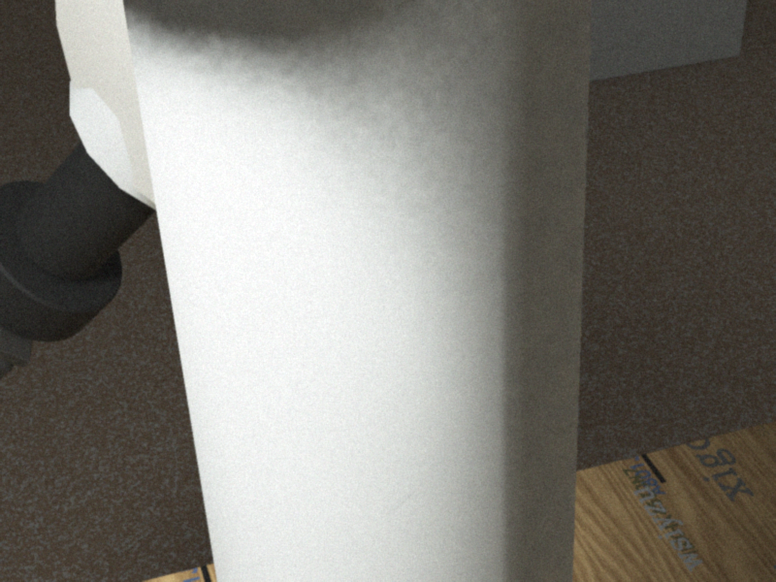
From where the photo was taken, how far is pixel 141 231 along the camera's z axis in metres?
2.464

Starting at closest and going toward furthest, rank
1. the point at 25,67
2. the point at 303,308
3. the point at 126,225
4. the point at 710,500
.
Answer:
1. the point at 303,308
2. the point at 126,225
3. the point at 710,500
4. the point at 25,67

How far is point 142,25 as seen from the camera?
215 millimetres

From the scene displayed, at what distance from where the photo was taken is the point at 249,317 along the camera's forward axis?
0.229 m

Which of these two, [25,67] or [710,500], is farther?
[25,67]

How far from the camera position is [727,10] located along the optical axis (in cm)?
296.1

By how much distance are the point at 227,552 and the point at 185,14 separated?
0.120 meters

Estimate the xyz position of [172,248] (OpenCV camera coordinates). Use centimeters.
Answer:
(-3.9, -0.8, 23.9)

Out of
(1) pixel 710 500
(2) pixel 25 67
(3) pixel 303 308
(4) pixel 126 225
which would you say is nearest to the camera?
(3) pixel 303 308

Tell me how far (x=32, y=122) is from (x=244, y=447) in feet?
8.914

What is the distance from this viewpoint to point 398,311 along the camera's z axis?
8.68 inches

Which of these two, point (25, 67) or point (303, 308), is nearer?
point (303, 308)

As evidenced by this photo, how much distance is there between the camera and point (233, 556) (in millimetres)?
272

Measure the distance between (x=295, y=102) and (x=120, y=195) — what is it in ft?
1.145

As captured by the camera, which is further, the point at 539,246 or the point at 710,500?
the point at 710,500

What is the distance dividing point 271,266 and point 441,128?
0.123 ft

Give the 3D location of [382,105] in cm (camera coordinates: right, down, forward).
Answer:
(-0.1, -2.8, 20.1)

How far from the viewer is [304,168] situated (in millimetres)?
208

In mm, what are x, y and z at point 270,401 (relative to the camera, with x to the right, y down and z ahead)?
(-21, 20, 237)

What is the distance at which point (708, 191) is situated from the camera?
2.547 m

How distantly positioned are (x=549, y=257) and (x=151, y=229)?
2286 mm

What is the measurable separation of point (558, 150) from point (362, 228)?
37 mm

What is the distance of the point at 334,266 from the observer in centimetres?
21.7
